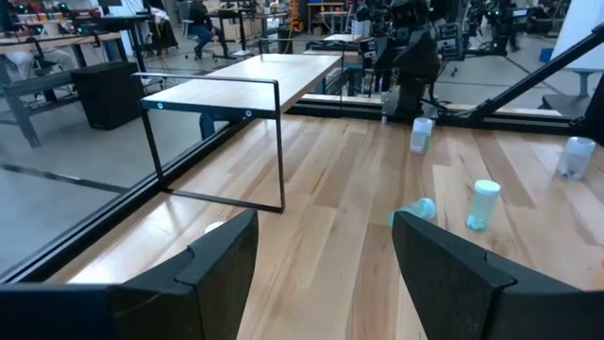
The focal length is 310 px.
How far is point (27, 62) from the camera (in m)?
2.658
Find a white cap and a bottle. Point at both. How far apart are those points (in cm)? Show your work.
White cap: pixel (487, 188), depth ≈ 34.8 cm
Bottle: pixel (573, 161), depth ≈ 46.8 cm
Offset across the image ≈ 21.0 cm
Depth offset = 46.8 − 34.8 = 12.0 cm
Distance = √(offset across the image² + depth offset²) = √(21.0² + 12.0²) = 24.2 cm
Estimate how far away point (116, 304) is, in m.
0.035
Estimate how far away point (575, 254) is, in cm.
34.0
